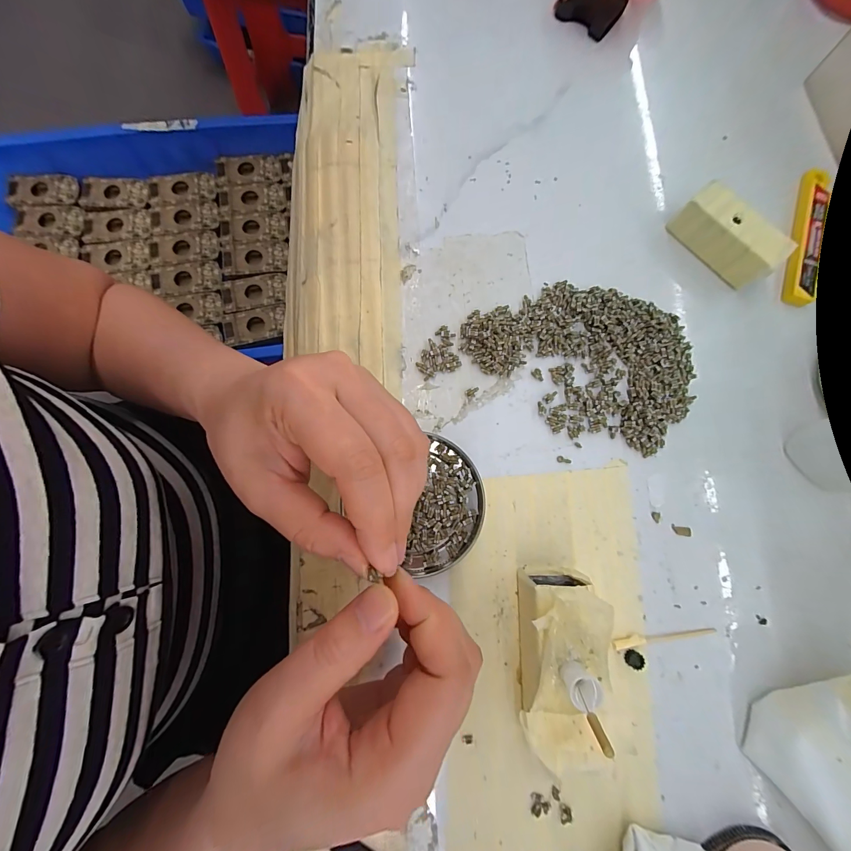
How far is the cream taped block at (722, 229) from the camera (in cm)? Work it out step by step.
Opposite edges: (689, 200), (772, 272)
Real size ≈ 7.1 cm
Apparent size = sqrt((772 - 689)^2 + (272 - 200)^2) = 110 px
Focal length ≈ 360 px
Distance = focal length * real size / apparent size = 360 * 7.1 / 110 = 23.2 cm
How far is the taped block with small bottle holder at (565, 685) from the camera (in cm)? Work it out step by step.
Opposite edges: (562, 568), (569, 773)
Real size ≈ 10.2 cm
Apparent size = sqrt((569 - 562)^2 + (773 - 568)^2) = 205 px
Distance = focal length * real size / apparent size = 360 * 10.2 / 205 = 17.9 cm
